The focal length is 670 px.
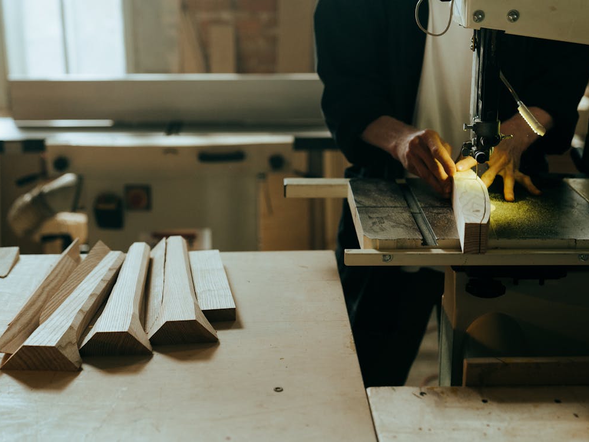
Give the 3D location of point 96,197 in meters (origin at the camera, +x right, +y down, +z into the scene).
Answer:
(-0.73, -0.09, 2.48)

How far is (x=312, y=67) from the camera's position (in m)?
3.46

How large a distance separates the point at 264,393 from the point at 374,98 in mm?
877

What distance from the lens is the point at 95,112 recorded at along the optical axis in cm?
271

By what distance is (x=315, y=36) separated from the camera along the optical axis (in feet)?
5.42

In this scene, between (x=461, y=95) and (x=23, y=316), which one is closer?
(x=23, y=316)

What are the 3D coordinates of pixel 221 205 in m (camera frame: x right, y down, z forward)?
(-0.28, -0.06, 2.56)

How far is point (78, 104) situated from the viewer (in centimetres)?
270

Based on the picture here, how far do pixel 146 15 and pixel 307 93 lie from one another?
123 centimetres

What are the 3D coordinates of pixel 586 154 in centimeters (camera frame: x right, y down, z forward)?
(62, -14, 141)

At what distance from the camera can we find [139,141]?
248cm

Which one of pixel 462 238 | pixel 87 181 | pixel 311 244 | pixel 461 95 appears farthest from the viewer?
pixel 311 244

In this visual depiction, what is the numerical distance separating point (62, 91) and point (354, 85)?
5.08 feet

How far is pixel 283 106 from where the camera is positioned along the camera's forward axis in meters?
2.76

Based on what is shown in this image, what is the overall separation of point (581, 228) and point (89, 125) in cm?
225

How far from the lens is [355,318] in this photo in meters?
1.59

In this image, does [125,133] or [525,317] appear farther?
[125,133]

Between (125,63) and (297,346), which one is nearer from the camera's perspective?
(297,346)

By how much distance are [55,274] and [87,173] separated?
1261 millimetres

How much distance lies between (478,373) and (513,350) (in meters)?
0.16

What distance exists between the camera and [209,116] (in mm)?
2752

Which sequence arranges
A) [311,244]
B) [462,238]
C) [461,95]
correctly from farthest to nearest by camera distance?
[311,244], [461,95], [462,238]

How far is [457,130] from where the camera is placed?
1622 mm
